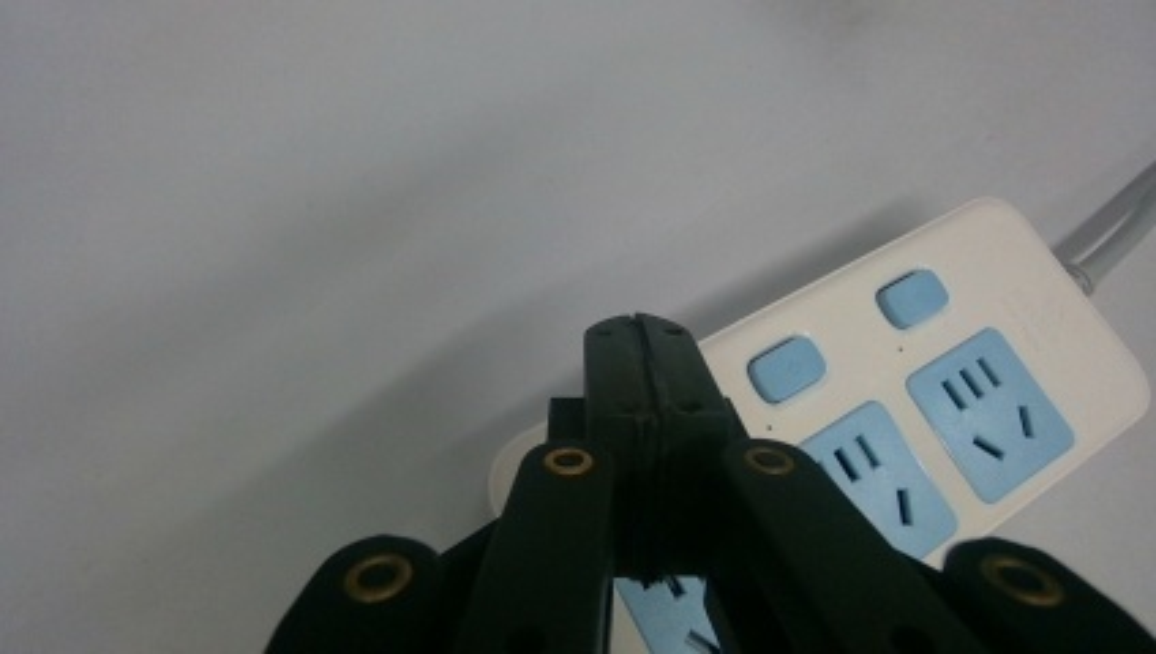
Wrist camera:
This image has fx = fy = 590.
The depth of the blue switch at [911, 298] is 5.9 inches.
A gripper closing on the blue switch at [911, 298] needs an opening of about 0.5 inches.
